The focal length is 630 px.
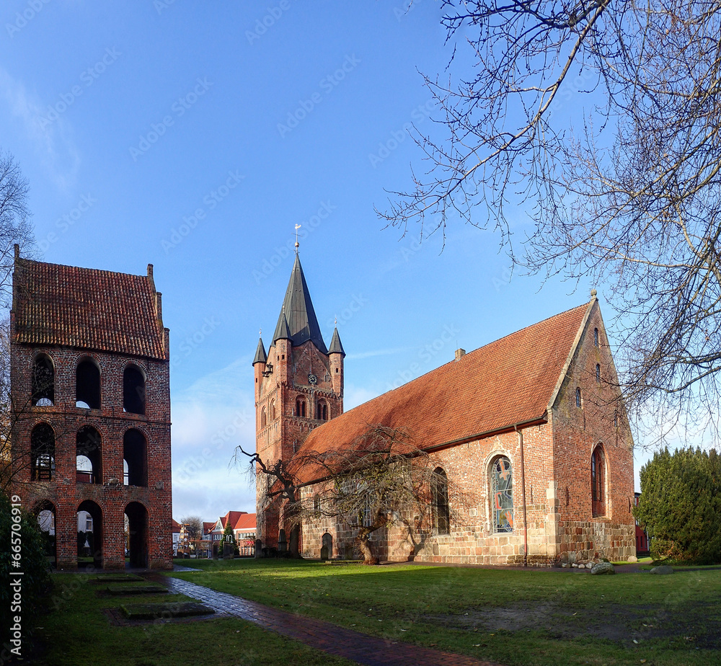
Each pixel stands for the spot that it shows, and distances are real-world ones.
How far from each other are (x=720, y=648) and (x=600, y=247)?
447cm

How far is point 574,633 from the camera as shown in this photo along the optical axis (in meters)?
7.77

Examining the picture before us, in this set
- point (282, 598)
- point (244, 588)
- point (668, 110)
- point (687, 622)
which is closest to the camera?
point (668, 110)

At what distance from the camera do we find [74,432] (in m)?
24.7

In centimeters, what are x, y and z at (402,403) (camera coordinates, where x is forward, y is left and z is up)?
(3169, -212, -357)

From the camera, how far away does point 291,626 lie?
28.9 ft

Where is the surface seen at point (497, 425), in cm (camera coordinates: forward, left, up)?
(2175, -472, -320)

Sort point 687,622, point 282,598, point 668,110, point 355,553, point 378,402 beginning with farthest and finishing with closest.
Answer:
point 378,402 > point 355,553 > point 282,598 > point 687,622 > point 668,110

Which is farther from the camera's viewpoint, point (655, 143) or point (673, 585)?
point (673, 585)

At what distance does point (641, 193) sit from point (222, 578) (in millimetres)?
16233

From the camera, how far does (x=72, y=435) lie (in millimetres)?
24625

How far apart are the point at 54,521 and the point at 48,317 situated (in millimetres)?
8202

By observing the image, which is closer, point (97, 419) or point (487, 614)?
point (487, 614)

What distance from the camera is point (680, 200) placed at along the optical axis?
5547 millimetres

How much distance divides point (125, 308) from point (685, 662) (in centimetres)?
2659

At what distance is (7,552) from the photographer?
22.7ft

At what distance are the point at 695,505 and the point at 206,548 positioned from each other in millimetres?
67216

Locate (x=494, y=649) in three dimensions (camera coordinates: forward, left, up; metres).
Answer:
(7.00, -1.50, -3.52)

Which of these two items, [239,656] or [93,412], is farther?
[93,412]

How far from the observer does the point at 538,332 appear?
2536 centimetres

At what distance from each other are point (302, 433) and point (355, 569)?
24.5 m

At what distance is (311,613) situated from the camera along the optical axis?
9984 millimetres

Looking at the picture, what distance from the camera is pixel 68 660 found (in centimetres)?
682
